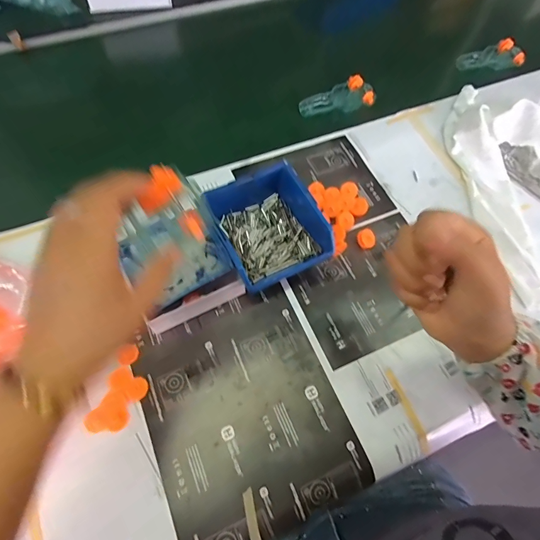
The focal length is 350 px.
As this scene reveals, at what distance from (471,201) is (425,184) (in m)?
0.063

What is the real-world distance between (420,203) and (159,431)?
1.362 ft

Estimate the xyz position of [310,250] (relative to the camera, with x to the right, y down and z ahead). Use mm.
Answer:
(47, -22, 402)

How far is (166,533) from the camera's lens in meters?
0.301

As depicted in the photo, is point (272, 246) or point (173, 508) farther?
point (272, 246)

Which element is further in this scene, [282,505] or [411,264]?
[282,505]

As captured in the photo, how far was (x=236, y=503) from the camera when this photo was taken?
1.023 ft

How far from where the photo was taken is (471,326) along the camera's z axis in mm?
254

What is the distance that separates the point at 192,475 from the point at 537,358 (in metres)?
0.304

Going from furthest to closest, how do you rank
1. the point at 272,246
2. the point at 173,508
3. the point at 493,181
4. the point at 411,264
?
the point at 493,181
the point at 272,246
the point at 173,508
the point at 411,264

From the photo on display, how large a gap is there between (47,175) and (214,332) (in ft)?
2.290

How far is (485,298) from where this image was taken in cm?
23.6

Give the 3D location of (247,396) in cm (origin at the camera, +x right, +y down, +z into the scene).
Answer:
(-2.3, 12.9, 35.5)

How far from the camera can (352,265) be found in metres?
0.425

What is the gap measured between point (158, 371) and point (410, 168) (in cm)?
42.1

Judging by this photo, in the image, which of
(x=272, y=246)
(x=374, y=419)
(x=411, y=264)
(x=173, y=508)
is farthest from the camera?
(x=272, y=246)

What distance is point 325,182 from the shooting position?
479 mm

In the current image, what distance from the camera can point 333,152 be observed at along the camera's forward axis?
0.500 m

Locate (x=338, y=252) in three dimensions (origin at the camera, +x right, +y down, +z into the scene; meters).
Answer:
(0.083, -0.021, 0.427)

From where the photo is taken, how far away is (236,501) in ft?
1.025

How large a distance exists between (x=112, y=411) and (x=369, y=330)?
0.902ft

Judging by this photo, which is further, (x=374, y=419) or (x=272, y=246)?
(x=272, y=246)

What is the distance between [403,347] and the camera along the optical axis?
37.9cm
